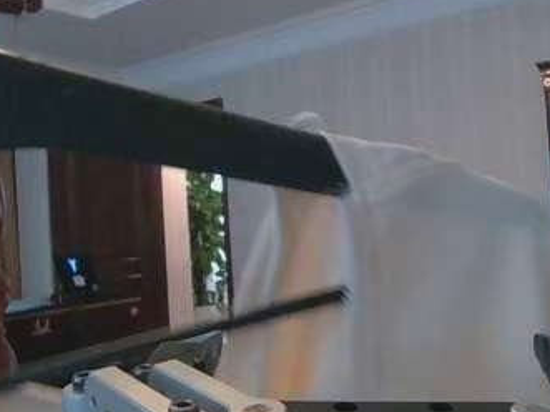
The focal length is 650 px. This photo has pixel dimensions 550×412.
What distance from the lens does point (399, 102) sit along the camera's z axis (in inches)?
150.52

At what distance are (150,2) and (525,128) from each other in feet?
7.316

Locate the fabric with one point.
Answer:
[421,256]

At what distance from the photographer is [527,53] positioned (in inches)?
130.72

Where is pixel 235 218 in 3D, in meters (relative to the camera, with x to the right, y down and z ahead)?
(-0.271, 0.086, 4.693)

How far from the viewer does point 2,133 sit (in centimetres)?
25.6

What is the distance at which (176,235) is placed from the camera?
552.0cm

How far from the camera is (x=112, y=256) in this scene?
5023 millimetres

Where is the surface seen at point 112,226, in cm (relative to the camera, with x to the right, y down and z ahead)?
(-120.6, 15.3, 505.1)

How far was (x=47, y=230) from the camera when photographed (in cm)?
478.3

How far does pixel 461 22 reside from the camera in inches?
140.26

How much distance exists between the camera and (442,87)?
364.0 centimetres

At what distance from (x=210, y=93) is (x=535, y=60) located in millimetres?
2393

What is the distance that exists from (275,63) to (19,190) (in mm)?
2127

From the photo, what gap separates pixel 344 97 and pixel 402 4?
2.200 ft

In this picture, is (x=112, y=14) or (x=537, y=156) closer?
(x=537, y=156)
